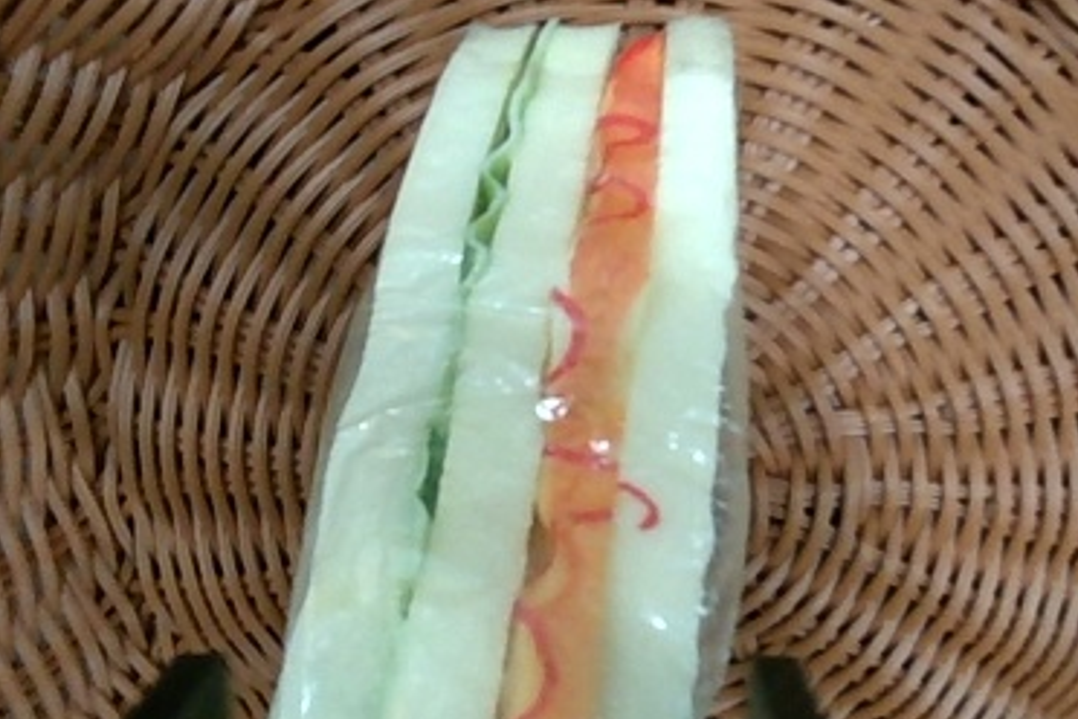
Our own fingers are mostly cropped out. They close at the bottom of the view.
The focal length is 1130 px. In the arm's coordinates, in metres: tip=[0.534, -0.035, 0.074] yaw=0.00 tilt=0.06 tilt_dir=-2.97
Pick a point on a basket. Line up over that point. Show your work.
Basket: pixel (50, 233)
Where the gripper would land: (495, 694)
Gap right in the image ≈ -0.089 m
Gap up in the image ≈ 0.064 m
Image right, in the arm's axes = (cos(yaw), sin(yaw)) = (cos(0.00), sin(0.00)) = (1.000, 0.000)
Image up, in the arm's axes = (-sin(yaw), cos(yaw)) = (0.000, 1.000)
Move = gap right · image right + gap up · image up = -0.089 · (1.000, 0.000) + 0.064 · (0.000, 1.000) = (-0.089, 0.064) m
Goal = tip + move = (0.534, -0.035) + (-0.089, 0.064) = (0.445, 0.029) m
Distance to move = √((-0.089)² + 0.064²) = 0.110 m
Lined up before moving (within 0.02 m)? 0.110 ≥ 0.02, so no
